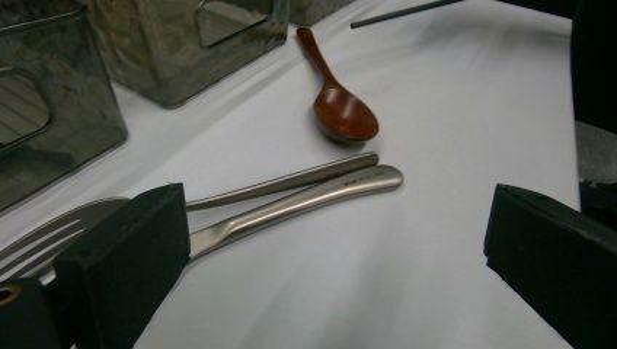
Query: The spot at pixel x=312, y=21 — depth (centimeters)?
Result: Approximately 33.6 cm
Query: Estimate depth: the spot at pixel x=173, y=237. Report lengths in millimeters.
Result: Approximately 81 mm
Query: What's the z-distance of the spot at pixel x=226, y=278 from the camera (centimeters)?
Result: Approximately 14.2 cm
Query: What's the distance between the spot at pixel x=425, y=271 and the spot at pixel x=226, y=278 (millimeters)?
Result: Approximately 95 mm
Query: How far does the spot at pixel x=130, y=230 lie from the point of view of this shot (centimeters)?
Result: Approximately 6.5 cm
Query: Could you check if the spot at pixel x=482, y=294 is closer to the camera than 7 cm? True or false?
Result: False
